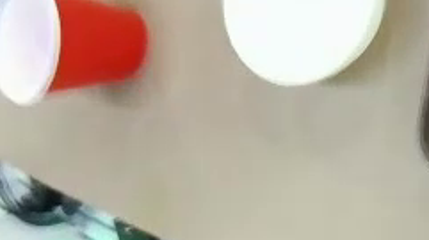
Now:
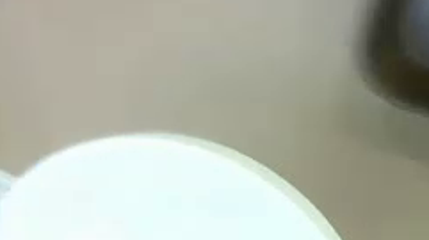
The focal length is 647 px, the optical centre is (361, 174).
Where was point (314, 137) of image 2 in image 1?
[399, 215]
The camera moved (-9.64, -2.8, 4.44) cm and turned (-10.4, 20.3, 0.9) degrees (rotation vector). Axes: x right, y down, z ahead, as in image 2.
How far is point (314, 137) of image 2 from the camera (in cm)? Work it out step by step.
Same point in image 1: (399, 215)
Lens distortion: small
Corrected for the turn = (399, 215) rotated by (10.4, -20.3, -0.9) degrees = (163, 96)
Parallax in x = 163 - 314 = -151 px
Pixels from centre = 163 - 361 = -198 px
Depth = (focal length * move right - pixels from centre * move ahead) / parallax = (647 * (-9.64) - (-198) * 4.44) / (-151) = (-6237.08 - (-879.12)) / (-151) = -5357.96 / (-151) = 35.5 cm
